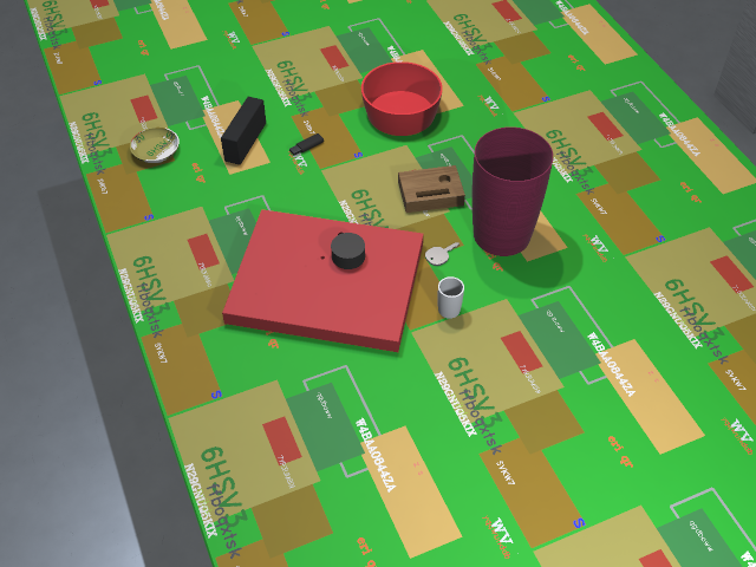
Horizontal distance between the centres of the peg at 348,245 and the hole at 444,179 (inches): 7.2
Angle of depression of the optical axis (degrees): 51
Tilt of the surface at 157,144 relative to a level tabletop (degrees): 0
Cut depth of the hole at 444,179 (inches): 0.4
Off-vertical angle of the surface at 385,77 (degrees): 10
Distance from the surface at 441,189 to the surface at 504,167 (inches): 3.8
